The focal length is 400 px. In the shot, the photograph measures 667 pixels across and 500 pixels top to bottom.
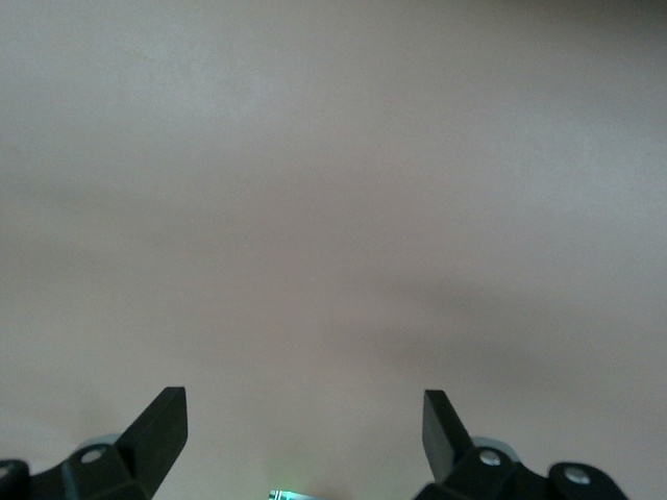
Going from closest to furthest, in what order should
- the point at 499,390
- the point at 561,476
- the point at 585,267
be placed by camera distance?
the point at 561,476, the point at 585,267, the point at 499,390

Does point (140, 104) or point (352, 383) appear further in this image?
point (352, 383)

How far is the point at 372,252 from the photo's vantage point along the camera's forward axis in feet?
1.947

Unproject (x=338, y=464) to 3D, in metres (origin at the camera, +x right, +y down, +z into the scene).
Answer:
(0.003, 0.356, 0.671)

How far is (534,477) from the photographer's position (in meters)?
0.104

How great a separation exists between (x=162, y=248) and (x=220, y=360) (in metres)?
0.196

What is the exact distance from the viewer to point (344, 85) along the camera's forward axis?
545 mm

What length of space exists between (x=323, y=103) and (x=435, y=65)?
15.8 centimetres

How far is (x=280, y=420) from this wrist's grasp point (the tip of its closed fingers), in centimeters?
54.0

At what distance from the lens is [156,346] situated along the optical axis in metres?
0.627

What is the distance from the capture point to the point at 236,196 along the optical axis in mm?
577

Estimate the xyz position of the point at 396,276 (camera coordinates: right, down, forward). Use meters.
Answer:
(0.090, 0.037, 0.601)

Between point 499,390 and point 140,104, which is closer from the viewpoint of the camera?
point 140,104

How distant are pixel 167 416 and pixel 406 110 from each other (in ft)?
1.673

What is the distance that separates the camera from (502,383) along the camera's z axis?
25.07 inches

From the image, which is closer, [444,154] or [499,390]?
[444,154]

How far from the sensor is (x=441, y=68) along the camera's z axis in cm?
53.9

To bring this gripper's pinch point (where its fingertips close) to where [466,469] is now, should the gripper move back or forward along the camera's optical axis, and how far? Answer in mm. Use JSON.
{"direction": "back", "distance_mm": 62}

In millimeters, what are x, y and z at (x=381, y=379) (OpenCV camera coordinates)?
(72, 203, 637)

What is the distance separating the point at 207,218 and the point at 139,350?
0.242 m

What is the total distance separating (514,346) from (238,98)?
1.801ft

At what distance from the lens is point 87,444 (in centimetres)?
66.4

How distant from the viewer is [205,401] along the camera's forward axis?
0.647 m

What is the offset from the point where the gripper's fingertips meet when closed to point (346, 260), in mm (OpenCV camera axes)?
(26, -46, 432)

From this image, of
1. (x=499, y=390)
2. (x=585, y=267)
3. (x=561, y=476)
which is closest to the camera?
(x=561, y=476)

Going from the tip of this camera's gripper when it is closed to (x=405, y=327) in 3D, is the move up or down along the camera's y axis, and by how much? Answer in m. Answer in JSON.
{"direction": "down", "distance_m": 0.057}

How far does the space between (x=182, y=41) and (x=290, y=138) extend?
18.9 centimetres
